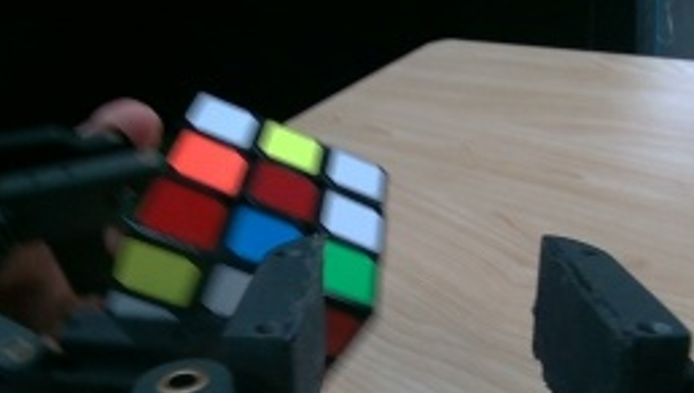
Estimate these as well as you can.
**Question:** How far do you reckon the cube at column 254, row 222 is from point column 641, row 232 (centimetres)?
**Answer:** 25.7

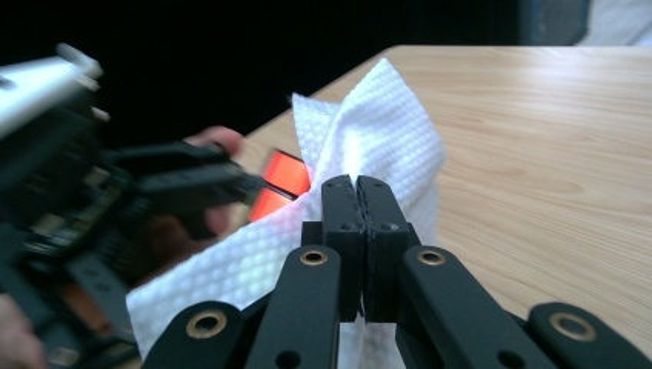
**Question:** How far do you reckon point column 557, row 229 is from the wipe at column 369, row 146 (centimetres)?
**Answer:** 19.1

